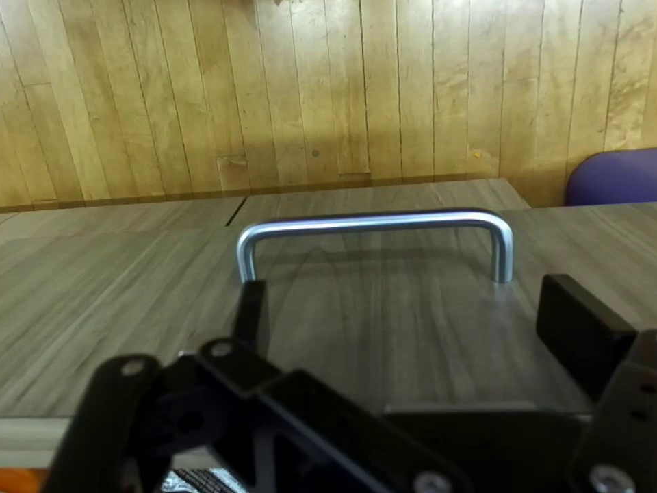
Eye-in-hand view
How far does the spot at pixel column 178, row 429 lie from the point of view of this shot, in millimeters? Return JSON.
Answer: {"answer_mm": 105}
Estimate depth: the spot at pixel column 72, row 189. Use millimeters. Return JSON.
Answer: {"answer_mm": 987}
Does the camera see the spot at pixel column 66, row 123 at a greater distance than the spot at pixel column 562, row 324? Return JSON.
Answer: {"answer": true}
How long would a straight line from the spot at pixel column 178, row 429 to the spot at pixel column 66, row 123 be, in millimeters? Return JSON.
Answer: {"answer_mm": 991}
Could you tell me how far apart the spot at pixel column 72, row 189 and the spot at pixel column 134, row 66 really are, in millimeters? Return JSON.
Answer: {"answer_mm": 287}
